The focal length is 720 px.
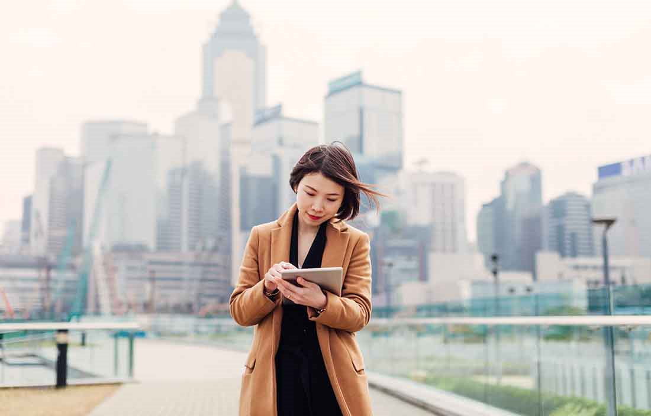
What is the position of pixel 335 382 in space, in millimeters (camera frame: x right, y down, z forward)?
(27, 486, 2012)

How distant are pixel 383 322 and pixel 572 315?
247 inches

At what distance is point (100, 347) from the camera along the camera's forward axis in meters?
10.5

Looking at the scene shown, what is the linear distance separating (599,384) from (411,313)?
9.54m

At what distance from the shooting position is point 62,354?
29.8ft

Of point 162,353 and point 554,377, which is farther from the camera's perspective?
point 162,353

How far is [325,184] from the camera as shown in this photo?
213 centimetres

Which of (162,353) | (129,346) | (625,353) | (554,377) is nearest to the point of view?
(625,353)

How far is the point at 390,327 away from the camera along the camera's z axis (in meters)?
11.6

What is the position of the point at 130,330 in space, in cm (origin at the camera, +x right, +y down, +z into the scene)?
(-291, 182, 1077)

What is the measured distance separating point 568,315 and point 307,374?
14.0 ft

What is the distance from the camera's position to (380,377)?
1058cm

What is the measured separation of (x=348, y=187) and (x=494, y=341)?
238 inches

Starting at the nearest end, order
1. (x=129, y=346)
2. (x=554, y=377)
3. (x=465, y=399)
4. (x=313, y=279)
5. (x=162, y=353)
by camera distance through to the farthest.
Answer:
(x=313, y=279) → (x=554, y=377) → (x=465, y=399) → (x=129, y=346) → (x=162, y=353)

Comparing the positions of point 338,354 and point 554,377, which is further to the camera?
point 554,377

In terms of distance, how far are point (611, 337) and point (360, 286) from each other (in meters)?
3.46

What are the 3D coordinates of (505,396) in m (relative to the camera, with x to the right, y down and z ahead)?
(1.70, 1.78, 6.79)

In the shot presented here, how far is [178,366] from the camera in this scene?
1591 centimetres

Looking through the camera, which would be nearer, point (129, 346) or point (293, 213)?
point (293, 213)

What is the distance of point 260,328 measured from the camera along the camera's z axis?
6.87 ft

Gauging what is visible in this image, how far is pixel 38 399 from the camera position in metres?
7.52

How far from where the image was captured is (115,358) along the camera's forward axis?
36.5 feet

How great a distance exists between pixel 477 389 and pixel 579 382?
2.16 m
